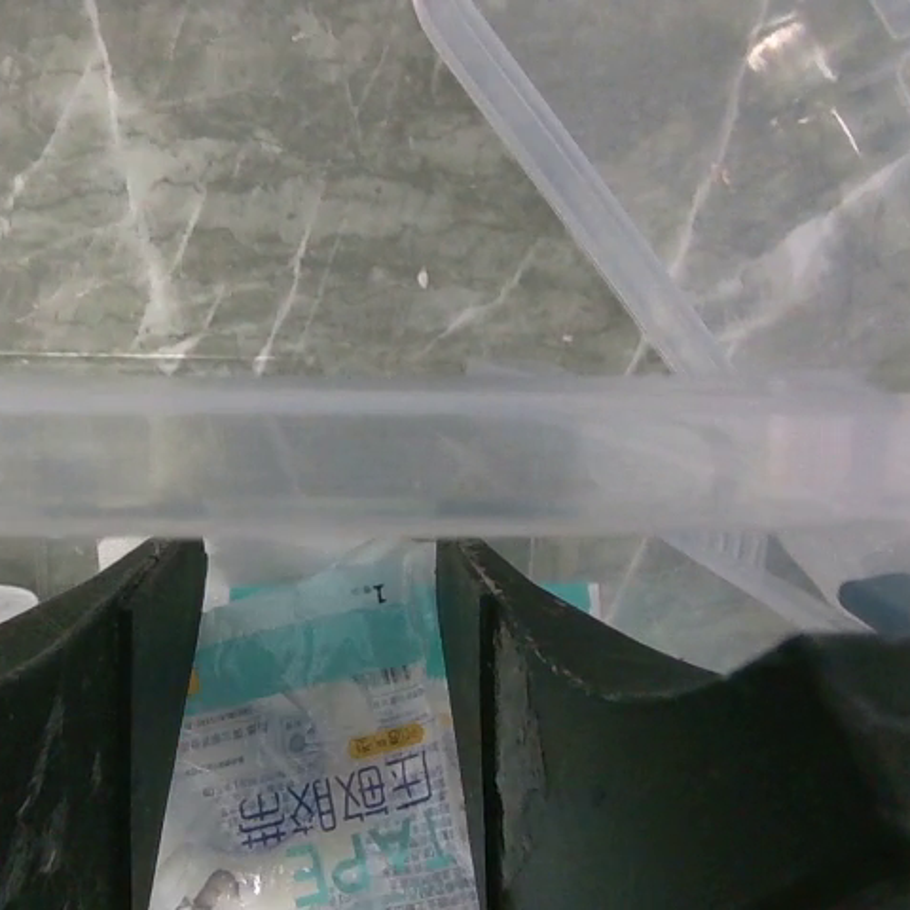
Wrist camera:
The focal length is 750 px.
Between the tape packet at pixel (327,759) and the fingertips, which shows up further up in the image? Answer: The fingertips.
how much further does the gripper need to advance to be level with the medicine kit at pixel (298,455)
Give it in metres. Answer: 0.016 metres.
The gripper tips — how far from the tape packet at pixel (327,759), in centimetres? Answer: 4.5 centimetres.
